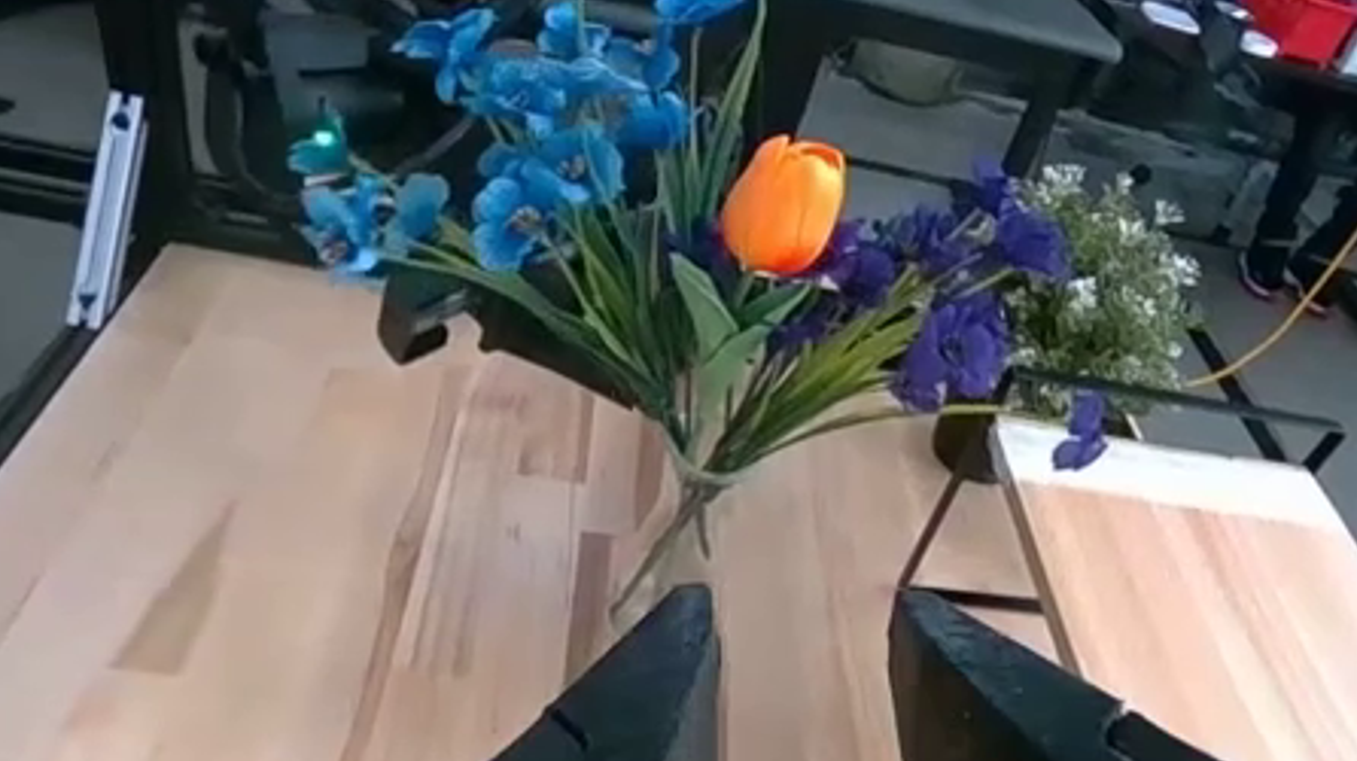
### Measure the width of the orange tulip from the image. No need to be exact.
3 centimeters

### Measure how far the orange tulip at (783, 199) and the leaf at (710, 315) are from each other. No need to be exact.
6 centimeters

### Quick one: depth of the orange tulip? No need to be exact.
31 centimeters

